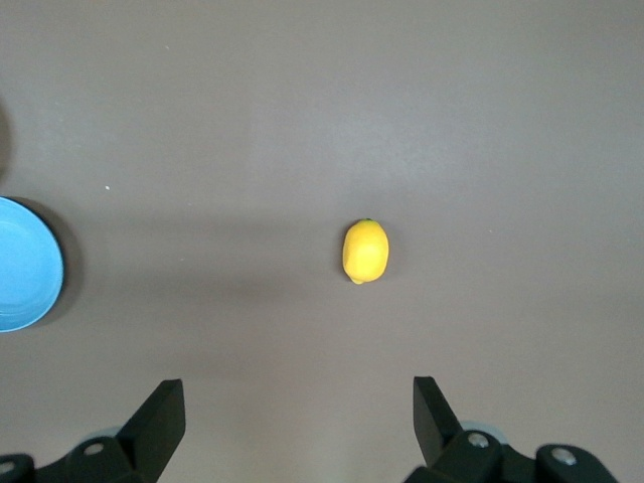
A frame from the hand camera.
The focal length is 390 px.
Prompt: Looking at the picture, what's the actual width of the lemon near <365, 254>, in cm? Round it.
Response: 6 cm

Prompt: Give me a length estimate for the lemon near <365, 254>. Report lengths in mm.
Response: 86 mm

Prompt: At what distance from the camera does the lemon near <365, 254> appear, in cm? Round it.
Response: 52 cm

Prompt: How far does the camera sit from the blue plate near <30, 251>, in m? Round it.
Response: 0.56 m

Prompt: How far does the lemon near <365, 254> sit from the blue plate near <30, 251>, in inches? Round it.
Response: 19 in

